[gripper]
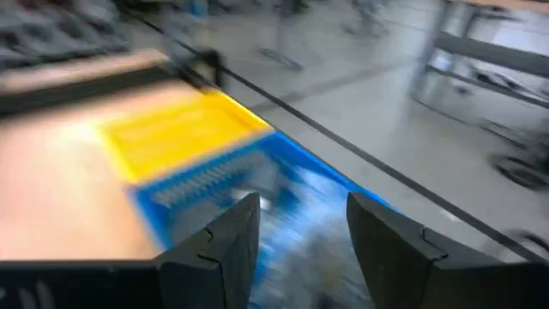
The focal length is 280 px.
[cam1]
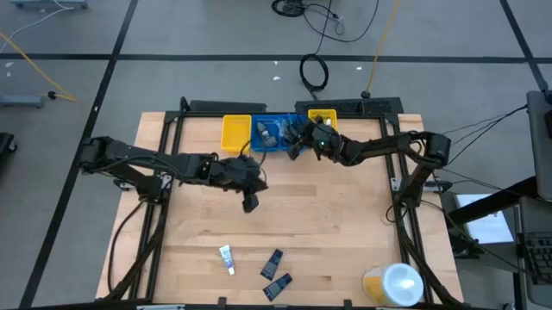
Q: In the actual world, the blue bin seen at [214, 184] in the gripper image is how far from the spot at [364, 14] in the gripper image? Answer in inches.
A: 178.3in
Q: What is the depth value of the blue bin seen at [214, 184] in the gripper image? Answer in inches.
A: 10.8in
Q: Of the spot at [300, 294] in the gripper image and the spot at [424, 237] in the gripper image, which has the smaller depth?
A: The spot at [424, 237] in the gripper image
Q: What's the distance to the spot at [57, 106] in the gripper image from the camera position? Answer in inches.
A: 16.4in
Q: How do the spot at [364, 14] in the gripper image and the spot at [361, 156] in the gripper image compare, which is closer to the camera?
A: The spot at [361, 156] in the gripper image
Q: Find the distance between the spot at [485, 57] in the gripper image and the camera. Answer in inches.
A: 77.6in
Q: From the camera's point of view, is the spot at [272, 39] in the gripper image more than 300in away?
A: No
